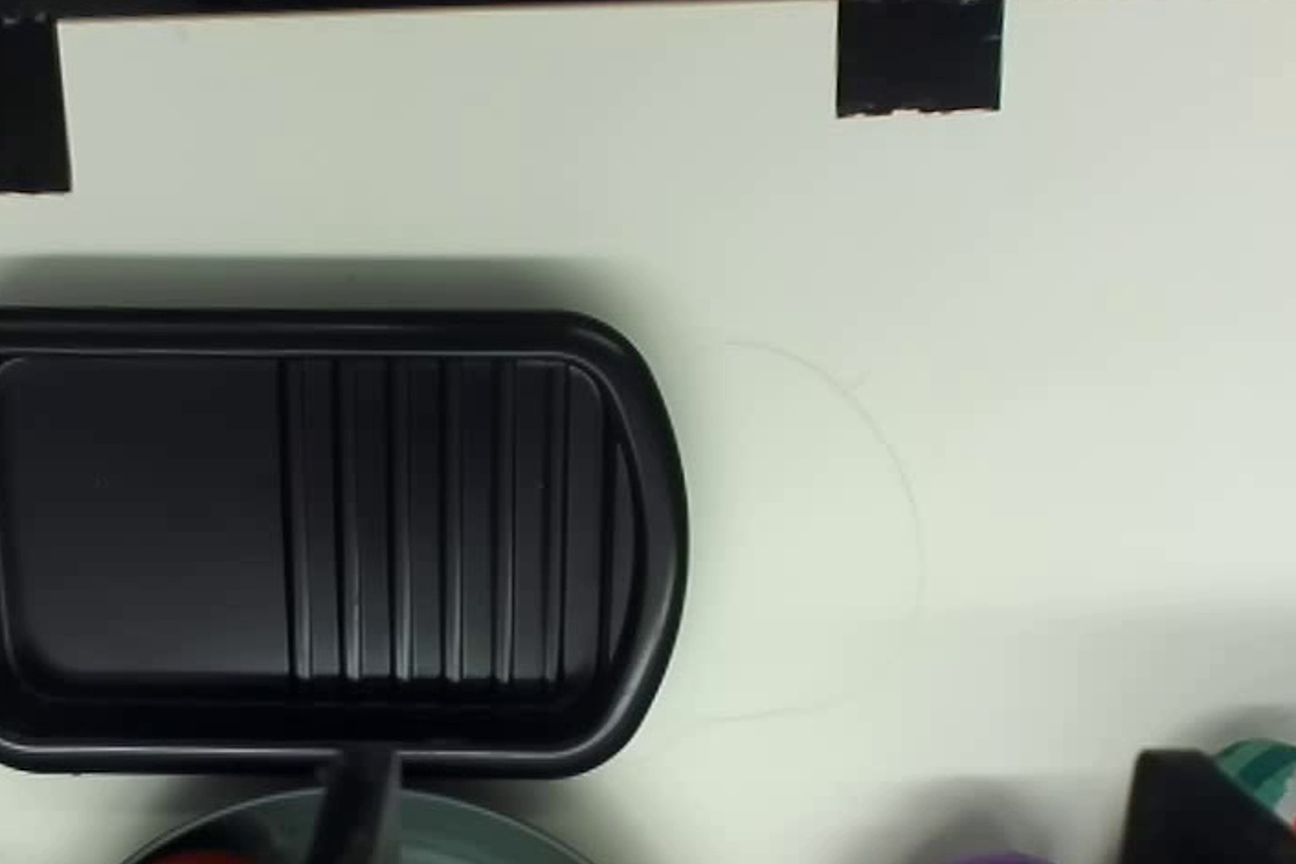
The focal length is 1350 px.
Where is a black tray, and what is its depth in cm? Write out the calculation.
Pixel: (290, 534)
Edge pixels: (282, 767), (286, 314)
Size in pixels = √((286 − 282)² + (767 − 314)²) = 453 px
Real size ≈ 15.0 cm
Depth = focal length × real size / size in pixels = 1350 × 15.0 / 453 = 44.7 cm
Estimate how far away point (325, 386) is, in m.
0.442
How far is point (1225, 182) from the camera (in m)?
0.420
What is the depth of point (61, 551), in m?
0.462
